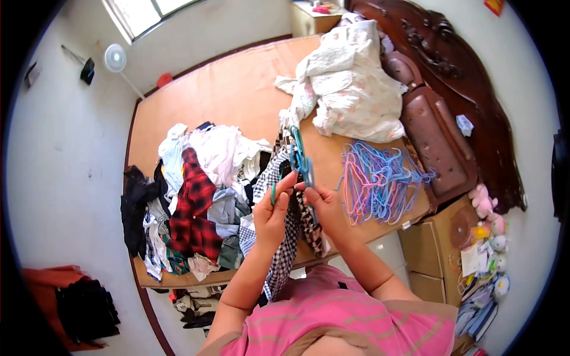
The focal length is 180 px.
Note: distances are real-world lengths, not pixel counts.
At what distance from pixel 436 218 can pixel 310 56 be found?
1180 millimetres

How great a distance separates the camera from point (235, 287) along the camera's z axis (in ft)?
1.088

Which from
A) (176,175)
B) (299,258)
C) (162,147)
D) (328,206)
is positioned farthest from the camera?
(162,147)

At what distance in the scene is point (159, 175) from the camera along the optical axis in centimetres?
97.7

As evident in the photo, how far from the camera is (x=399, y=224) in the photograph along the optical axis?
33.17 inches

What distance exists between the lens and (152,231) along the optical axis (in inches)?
33.86

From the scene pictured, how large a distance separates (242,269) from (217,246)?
1.716ft

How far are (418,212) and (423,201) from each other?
72 millimetres

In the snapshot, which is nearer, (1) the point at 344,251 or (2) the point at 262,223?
(2) the point at 262,223

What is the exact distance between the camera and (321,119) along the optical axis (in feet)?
3.208

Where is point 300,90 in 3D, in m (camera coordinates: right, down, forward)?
(0.097, -0.554, 1.097)

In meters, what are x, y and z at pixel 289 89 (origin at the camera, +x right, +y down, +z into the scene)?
(0.023, -0.578, 1.124)

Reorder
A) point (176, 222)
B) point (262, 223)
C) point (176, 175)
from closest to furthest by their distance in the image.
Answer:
1. point (262, 223)
2. point (176, 222)
3. point (176, 175)

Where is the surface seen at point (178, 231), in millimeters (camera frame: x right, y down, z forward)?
(-524, 270, 752)

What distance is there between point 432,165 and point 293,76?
3.580ft

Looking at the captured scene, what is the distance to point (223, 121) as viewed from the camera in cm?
113.4

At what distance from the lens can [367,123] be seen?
2.975 feet

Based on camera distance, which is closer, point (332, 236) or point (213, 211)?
point (332, 236)

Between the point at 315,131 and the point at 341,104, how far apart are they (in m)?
0.247

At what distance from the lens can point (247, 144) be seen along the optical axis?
1021mm

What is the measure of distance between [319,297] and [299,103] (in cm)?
103.4

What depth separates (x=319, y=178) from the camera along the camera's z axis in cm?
101.0

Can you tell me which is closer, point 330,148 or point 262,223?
point 262,223
